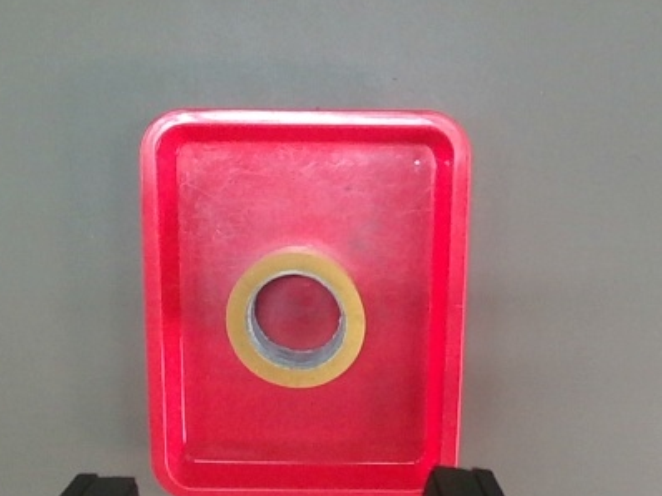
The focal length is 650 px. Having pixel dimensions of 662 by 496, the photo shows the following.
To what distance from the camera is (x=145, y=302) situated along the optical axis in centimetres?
52.9

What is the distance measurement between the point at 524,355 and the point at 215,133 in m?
0.33

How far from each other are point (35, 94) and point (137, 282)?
6.96 inches

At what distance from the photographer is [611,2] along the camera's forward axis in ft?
1.74

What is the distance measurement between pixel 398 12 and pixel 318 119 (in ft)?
0.36

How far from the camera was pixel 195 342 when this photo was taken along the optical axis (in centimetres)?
55.9

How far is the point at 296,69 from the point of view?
53.6cm

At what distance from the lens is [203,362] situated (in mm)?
561

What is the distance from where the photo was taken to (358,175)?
1.787ft

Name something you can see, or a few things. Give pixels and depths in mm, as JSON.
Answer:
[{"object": "red tray", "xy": [173, 297], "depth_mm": 546}, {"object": "tape", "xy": [296, 318], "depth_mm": 558}]

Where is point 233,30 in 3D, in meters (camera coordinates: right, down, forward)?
(-0.080, -0.177, 0.533)

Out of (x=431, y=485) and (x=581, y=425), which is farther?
(x=581, y=425)

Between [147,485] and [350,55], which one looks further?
[147,485]

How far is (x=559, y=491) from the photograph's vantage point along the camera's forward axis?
0.57 meters

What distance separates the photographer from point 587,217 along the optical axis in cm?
54.9

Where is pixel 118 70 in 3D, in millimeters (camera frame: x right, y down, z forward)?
(-175, -146, 536)

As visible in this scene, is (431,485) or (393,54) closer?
(431,485)

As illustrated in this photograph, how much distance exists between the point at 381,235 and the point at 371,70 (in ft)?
0.45
